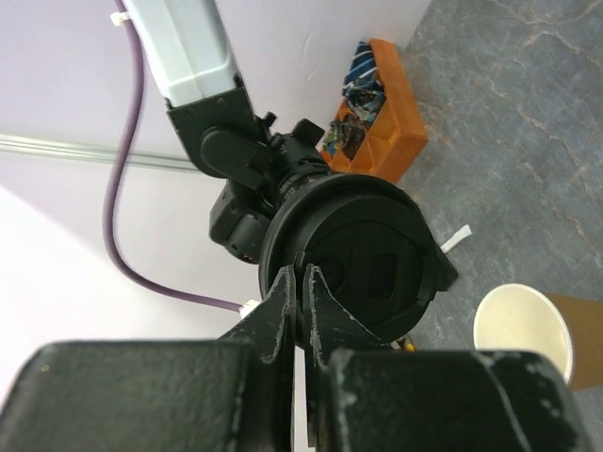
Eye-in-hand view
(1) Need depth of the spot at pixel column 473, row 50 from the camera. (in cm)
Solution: 48.8 cm
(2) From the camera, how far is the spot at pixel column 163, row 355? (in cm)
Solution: 3.3 cm
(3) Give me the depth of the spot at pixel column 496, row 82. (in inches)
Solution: 17.5 in
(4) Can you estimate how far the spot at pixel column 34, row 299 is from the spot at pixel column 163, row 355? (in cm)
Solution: 81.4 cm
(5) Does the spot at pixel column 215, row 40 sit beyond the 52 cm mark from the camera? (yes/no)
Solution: no
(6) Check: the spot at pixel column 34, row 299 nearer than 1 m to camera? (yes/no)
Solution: yes
